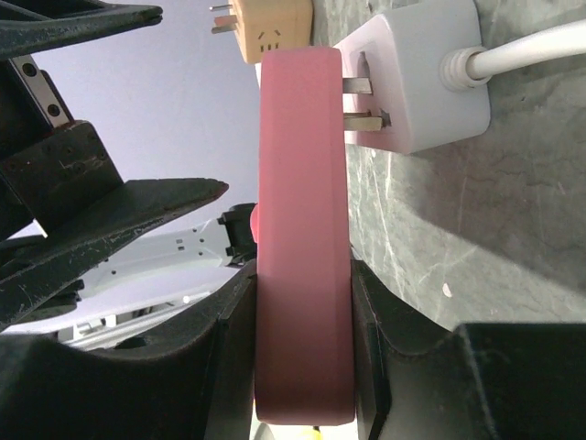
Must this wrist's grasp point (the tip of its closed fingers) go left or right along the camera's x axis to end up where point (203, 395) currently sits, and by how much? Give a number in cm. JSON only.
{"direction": "left", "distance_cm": 2.3}

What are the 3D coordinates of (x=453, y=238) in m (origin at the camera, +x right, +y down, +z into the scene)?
(0.079, 0.009, 0.190)

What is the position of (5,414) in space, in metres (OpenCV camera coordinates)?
(-0.023, 0.016, 0.034)

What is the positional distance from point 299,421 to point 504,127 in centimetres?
11.4

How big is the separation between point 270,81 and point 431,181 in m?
0.101

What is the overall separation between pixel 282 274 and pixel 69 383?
0.276 feet

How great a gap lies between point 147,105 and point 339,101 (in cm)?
75.6

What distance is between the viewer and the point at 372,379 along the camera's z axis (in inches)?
3.03

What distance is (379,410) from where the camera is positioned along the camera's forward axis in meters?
0.071

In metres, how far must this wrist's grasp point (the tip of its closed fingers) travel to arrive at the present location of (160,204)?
0.084

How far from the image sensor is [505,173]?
13.5cm

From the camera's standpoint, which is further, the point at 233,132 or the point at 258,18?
the point at 233,132

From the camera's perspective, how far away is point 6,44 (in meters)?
0.141

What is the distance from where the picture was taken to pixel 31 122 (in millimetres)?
205

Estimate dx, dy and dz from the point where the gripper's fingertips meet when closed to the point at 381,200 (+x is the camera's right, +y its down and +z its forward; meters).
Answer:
(0.058, -0.032, 0.137)

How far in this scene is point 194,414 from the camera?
0.069 m

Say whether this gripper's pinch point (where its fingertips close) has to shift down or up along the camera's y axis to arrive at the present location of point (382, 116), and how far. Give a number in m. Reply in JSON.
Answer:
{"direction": "up", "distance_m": 0.057}

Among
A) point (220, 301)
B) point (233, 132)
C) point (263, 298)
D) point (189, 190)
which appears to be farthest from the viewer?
point (233, 132)

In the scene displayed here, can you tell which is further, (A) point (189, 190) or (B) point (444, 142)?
(A) point (189, 190)

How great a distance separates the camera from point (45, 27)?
142 mm

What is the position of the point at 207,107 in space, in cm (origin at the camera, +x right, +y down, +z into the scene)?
(-17.4, -23.0, 82.8)

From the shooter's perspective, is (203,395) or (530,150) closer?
(203,395)

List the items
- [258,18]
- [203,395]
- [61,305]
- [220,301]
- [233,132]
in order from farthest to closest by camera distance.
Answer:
[233,132], [61,305], [258,18], [220,301], [203,395]

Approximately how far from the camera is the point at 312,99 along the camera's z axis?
0.137m

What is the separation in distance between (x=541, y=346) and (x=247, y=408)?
0.328ft

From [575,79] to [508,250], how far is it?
71 millimetres

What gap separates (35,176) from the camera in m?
0.197
